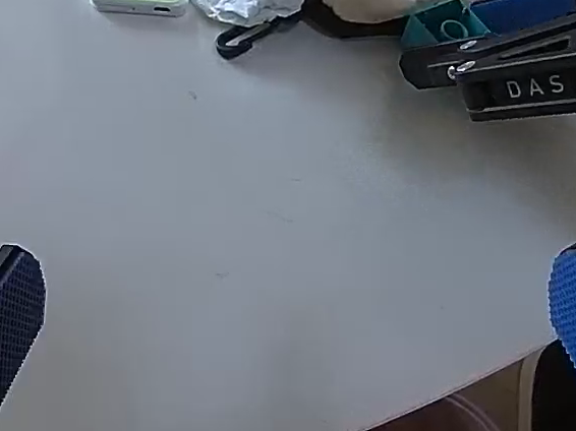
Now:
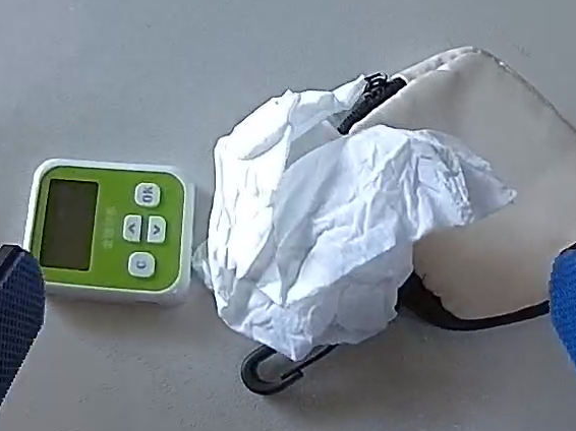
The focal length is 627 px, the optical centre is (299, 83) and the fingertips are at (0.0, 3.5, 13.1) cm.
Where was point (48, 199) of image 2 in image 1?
out of view
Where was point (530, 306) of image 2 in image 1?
[385, 21]
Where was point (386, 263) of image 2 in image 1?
out of view
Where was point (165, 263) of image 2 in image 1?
out of view
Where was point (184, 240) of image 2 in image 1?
out of view
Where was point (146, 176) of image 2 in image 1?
out of view
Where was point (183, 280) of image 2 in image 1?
out of view
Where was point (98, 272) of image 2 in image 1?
out of view
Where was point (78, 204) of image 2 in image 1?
out of view
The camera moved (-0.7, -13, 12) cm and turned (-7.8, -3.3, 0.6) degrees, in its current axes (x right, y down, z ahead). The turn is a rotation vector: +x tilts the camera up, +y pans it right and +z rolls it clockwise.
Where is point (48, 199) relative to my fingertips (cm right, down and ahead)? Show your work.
Same point in image 1: out of view, so can't triangulate
Estimated depth ≈ 16.4 cm
Right of the camera ≈ -7.1 cm
Down from the camera ≈ 3.3 cm
From the fingertips = (right, down, depth) - fingertips = (-7.1, 3.3, 16.4) - (0.0, 3.5, 13.1) = (-7.1, -0.2, 3.3) cm
Between the fingers? no
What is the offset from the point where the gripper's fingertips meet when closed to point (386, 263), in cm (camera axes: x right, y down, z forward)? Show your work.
Same point in image 1: out of view, so can't triangulate
Estimated depth ≈ 13.7 cm
Right of the camera ≈ 2.0 cm
Down from the camera ≈ 4.1 cm
From the fingertips = (right, down, depth) - fingertips = (2.0, 4.1, 13.7) - (0.0, 3.5, 13.1) = (2.0, 0.6, 0.6) cm
Between the fingers? yes
